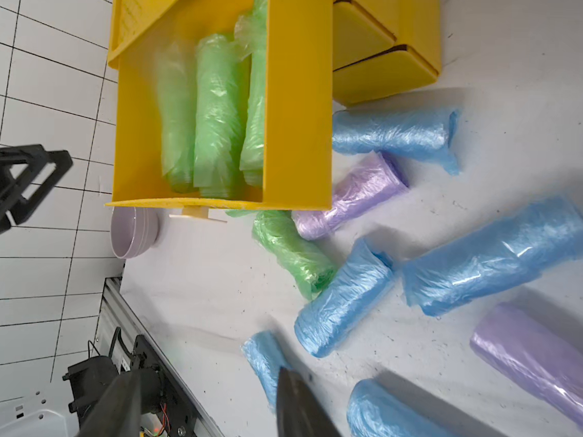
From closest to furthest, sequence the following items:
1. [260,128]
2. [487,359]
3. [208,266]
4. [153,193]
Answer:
[260,128], [487,359], [153,193], [208,266]

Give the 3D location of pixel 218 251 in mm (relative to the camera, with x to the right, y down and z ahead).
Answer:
(-110, 45, 495)

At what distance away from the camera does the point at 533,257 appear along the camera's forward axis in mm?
260

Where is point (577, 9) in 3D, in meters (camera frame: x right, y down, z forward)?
(0.185, -0.133, 0.279)

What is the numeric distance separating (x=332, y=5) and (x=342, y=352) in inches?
11.26

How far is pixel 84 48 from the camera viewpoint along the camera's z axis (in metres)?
0.580

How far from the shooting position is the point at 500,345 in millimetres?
264

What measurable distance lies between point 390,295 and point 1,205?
0.332 meters

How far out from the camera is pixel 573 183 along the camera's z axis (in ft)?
0.905

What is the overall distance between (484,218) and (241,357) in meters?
0.305

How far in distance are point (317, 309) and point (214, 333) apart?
20.7 cm

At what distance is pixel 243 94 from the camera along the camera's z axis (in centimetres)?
22.9

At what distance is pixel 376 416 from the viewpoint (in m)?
0.308

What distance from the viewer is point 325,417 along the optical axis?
8.2 centimetres

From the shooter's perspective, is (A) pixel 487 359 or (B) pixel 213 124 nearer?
(B) pixel 213 124

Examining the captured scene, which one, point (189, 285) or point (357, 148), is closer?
point (357, 148)

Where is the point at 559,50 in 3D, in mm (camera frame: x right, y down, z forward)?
(176, -109, 283)

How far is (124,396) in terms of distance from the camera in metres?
0.078

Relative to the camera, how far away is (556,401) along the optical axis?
0.249 m

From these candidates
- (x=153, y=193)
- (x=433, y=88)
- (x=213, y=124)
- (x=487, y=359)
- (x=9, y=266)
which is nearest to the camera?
(x=213, y=124)

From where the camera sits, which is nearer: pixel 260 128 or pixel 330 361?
pixel 260 128

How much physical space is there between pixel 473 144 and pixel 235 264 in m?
0.293

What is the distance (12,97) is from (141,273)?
1.272 ft
